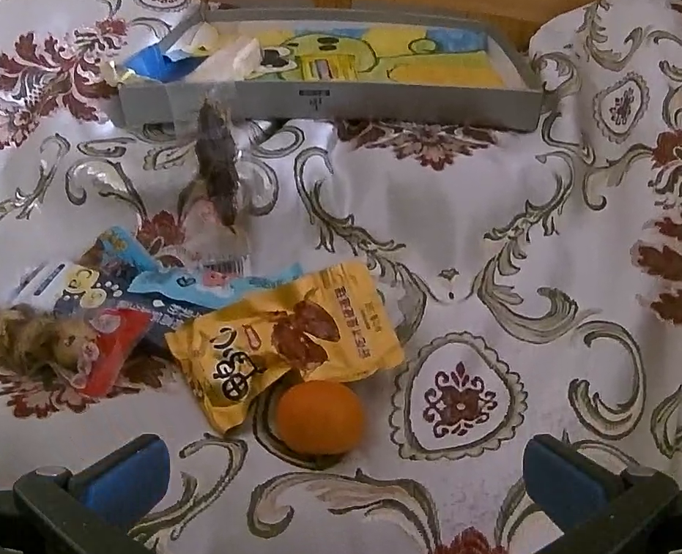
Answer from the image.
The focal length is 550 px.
Prompt: How far from the camera would you say point 440,493 is in mm?
Response: 181

Prompt: Checking: how far is point 47,460 from my camera right now in mm?
Response: 189

Prompt: Can you tell if point 475,263 is closer to the camera than point 292,28?
Response: Yes.

